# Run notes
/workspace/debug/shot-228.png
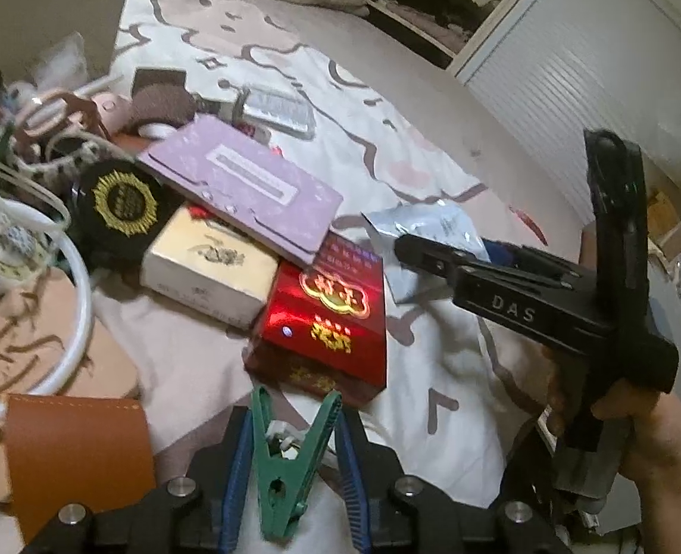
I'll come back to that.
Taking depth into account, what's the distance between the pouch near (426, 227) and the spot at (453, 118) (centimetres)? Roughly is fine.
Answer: Around 60 cm.
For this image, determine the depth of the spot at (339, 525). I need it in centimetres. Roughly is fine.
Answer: Around 12 cm.
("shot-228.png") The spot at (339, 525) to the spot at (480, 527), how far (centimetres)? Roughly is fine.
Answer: Around 8 cm.
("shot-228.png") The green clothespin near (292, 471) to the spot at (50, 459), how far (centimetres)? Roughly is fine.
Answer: Around 7 cm.
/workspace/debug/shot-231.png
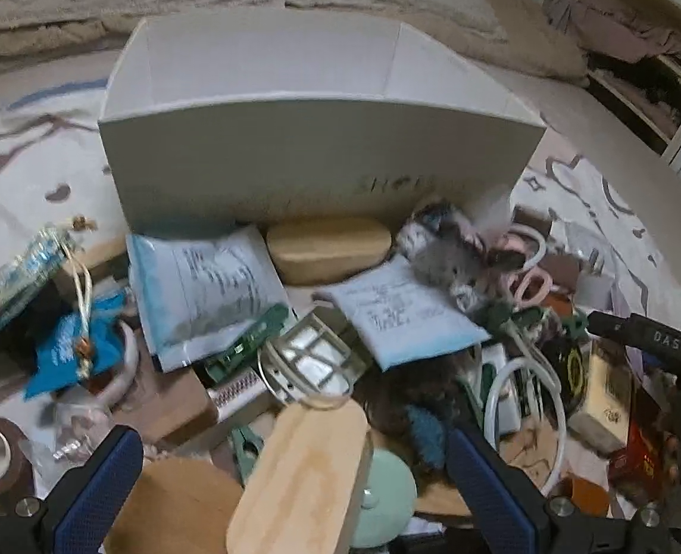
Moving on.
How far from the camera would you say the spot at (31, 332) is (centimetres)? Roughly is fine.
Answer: Around 15 cm.
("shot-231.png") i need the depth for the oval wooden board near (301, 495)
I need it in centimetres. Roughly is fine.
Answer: Around 12 cm.
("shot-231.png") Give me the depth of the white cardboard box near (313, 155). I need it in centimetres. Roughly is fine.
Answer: Around 21 cm.
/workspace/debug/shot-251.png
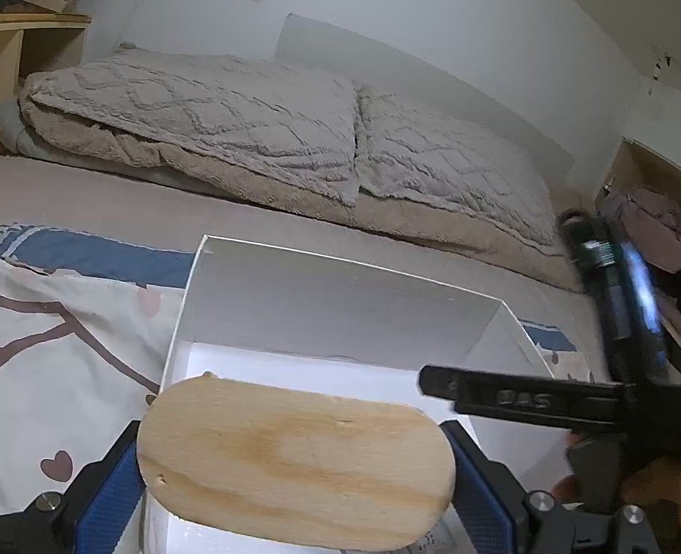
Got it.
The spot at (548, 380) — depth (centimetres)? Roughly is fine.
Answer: Around 13 cm.
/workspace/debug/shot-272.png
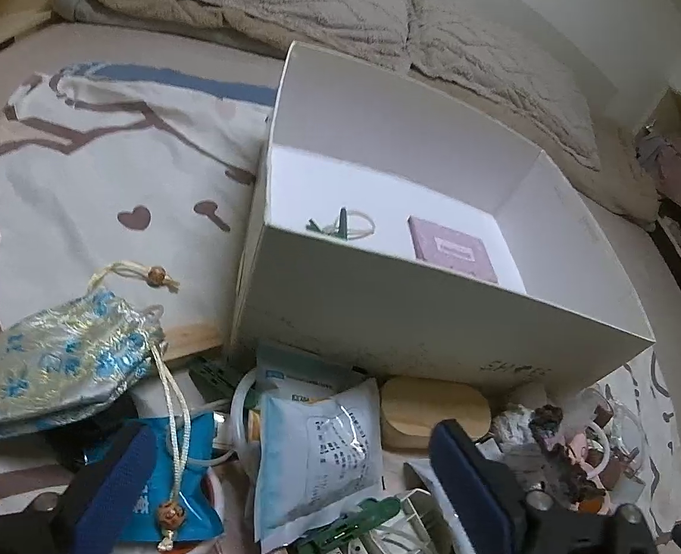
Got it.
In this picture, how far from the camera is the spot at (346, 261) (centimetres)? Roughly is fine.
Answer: Around 13 cm.
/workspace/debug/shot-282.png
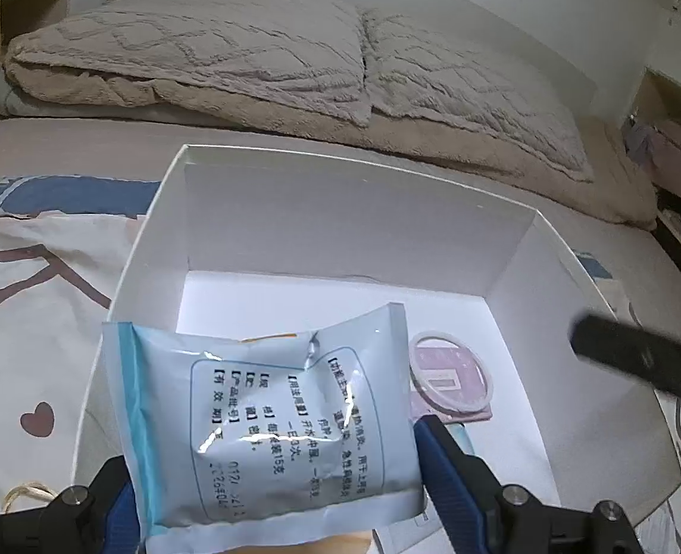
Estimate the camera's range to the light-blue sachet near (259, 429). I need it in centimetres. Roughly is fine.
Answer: Around 8 cm.
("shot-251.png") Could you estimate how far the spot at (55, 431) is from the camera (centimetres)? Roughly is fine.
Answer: Around 19 cm.
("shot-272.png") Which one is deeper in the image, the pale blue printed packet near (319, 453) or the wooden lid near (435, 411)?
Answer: The wooden lid.
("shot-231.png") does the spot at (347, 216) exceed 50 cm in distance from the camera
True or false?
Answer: False.
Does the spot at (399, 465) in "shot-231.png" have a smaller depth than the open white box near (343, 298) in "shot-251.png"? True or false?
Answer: True.
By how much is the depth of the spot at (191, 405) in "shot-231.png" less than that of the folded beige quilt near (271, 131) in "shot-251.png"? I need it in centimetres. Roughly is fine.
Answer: 51 cm.
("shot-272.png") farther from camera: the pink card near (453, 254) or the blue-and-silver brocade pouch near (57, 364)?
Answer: The pink card.
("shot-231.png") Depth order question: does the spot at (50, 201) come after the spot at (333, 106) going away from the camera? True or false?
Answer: True.
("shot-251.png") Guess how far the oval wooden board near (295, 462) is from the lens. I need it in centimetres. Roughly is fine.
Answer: Around 9 cm.
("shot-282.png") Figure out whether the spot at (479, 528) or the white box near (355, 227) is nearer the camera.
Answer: The spot at (479, 528).
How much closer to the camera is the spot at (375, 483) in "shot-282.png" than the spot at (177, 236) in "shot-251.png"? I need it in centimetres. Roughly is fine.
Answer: 40 cm.
